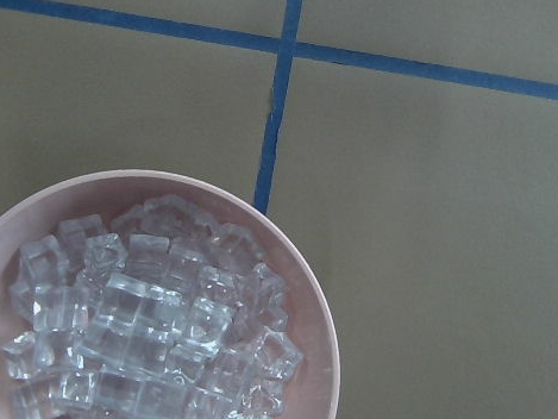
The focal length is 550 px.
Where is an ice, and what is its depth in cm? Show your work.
Location: (33, 407)
Opposite edges: (11, 406), (50, 399)
Size in the image = √((50 − 11)² + (406 − 399)²) = 40 px
Actual size ≈ 2.3 cm
Distance from the camera = focal length × actual size ÷ size in the image = 550 × 2.3 ÷ 40 = 31.6 cm
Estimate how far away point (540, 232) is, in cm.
36.8
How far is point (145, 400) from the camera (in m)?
0.308
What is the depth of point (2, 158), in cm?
36.4
